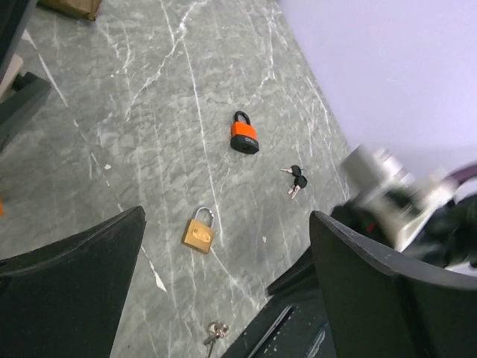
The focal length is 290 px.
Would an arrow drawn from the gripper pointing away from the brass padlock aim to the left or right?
right
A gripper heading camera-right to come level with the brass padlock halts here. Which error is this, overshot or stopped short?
overshot
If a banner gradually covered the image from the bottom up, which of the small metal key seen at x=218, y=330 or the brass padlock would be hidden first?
the small metal key
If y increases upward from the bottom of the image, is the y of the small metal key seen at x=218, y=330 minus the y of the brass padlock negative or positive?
negative
